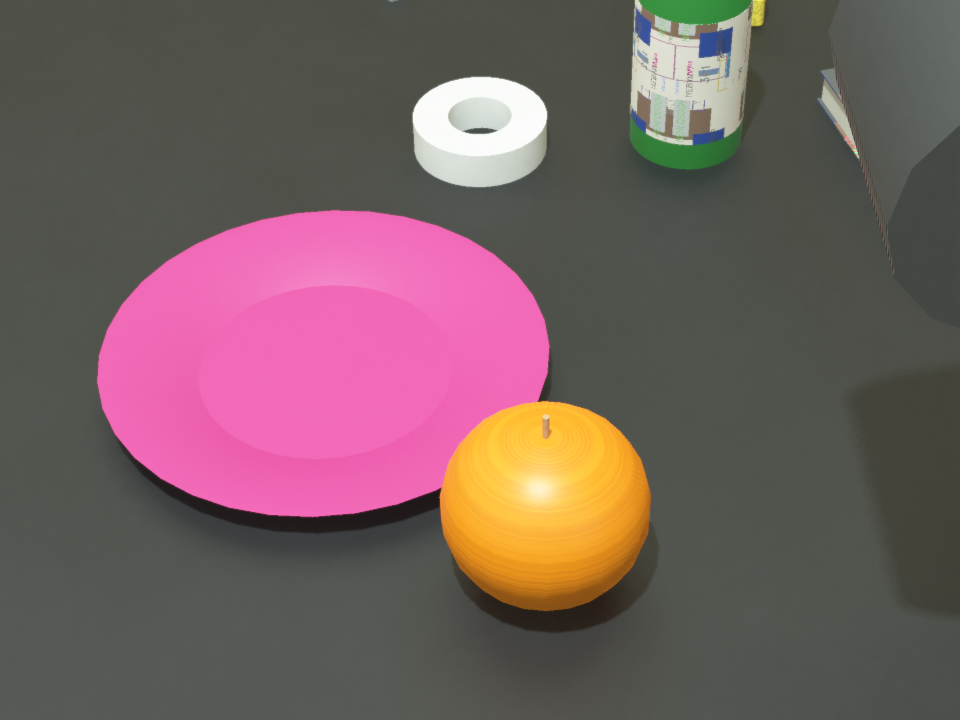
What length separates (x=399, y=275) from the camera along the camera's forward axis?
0.903m

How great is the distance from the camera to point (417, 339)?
2.875 feet

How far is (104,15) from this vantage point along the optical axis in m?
1.083

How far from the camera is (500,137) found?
96.1 cm

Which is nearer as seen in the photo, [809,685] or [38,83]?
[809,685]

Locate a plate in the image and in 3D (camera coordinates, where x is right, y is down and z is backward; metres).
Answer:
[318, 361], at (-0.071, 0.001, -0.867)

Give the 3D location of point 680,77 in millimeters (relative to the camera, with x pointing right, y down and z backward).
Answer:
(96, -135, -935)

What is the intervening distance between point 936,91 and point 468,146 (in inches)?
16.68

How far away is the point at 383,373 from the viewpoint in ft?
2.823

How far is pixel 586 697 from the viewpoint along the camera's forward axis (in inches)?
28.89

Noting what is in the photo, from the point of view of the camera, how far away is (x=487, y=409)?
0.832 meters

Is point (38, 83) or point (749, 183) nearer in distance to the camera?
point (749, 183)

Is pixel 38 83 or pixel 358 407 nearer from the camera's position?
pixel 358 407

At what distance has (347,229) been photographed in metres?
0.921

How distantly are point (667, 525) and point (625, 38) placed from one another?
35.4 centimetres

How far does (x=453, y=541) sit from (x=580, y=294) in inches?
7.84

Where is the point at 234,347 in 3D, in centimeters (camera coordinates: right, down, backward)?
(-10.9, -0.6, -87.5)

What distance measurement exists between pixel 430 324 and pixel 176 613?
0.190 metres
